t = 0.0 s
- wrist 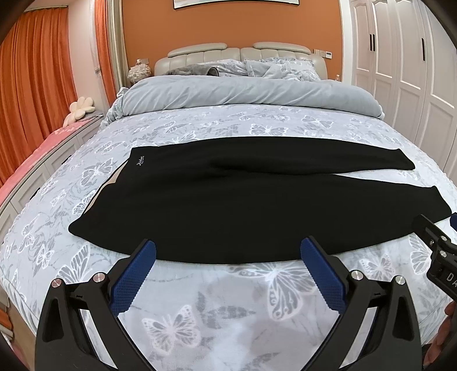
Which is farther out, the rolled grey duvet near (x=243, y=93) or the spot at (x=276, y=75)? The spot at (x=276, y=75) sits farther back.
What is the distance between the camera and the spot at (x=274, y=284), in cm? Roughly 19.0 cm.
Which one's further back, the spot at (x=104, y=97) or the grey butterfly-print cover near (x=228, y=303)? The spot at (x=104, y=97) is the more distant one.
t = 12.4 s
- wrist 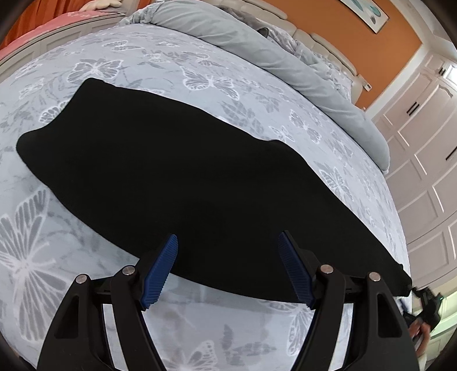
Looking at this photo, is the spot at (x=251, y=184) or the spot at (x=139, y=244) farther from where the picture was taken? The spot at (x=251, y=184) is farther.
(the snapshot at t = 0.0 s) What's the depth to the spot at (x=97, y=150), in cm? Roughly 57.5 cm.
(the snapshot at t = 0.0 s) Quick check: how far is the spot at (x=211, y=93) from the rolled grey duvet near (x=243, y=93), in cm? I get 16.8 cm.
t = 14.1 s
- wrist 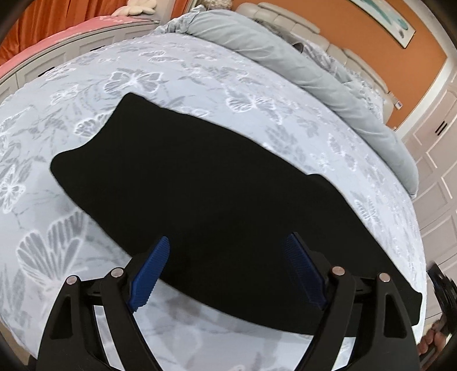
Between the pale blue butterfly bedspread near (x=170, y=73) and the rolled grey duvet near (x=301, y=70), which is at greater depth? The rolled grey duvet, by depth.
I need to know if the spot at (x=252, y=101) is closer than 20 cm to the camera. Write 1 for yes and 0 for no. 0
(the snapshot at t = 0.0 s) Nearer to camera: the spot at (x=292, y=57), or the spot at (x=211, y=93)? The spot at (x=211, y=93) sits closer.
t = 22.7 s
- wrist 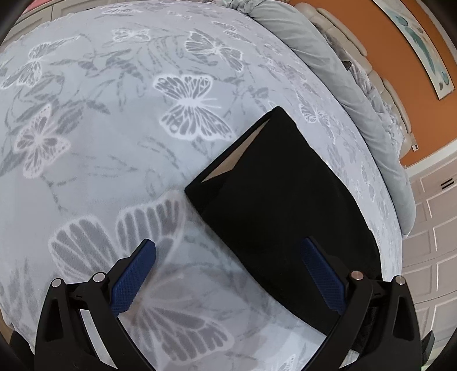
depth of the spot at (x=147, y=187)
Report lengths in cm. I'd say 12.7 cm.
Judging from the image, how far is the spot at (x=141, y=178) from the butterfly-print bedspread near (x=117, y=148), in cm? Just about 3.4 cm.
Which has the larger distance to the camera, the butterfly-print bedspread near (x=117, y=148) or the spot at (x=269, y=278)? I think the spot at (x=269, y=278).
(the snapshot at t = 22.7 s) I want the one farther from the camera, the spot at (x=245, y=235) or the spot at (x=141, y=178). That's the spot at (x=245, y=235).
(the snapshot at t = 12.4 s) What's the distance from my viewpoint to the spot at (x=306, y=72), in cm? Maybe 69.3 cm.
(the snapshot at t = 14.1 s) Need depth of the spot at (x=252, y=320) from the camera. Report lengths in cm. That's 13.5 cm.
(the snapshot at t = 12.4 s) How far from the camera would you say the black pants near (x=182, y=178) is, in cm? Looks like 18.3 cm.
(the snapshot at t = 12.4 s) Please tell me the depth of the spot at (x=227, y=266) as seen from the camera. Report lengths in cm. Maybe 15.7 cm.
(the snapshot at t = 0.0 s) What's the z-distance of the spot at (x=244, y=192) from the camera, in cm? Roughly 30.5 cm from the viewpoint.
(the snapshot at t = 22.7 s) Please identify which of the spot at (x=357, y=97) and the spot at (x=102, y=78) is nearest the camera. The nearer one is the spot at (x=102, y=78).
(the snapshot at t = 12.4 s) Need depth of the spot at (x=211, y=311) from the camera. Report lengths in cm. Looks like 13.4 cm.
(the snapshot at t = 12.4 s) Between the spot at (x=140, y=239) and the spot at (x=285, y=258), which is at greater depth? The spot at (x=140, y=239) lies farther out.
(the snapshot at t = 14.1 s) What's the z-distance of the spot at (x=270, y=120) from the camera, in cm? That's 36.4 cm.
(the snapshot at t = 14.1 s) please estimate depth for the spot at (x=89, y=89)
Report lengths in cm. Around 22.8 cm.
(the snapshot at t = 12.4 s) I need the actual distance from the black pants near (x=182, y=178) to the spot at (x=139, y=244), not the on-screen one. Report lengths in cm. I'd say 8.1 cm.
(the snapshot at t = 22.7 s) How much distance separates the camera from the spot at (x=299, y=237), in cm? Its depth is about 17.6 cm.
